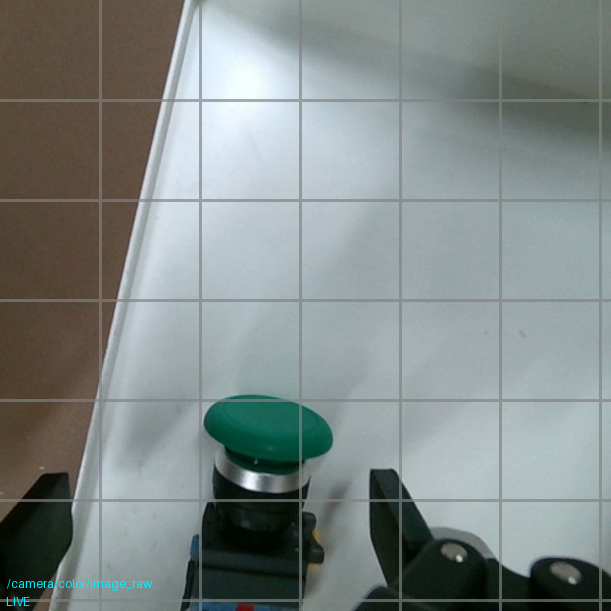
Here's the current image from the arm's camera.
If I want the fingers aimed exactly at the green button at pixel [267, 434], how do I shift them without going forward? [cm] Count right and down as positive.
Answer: 1.4, -2.2
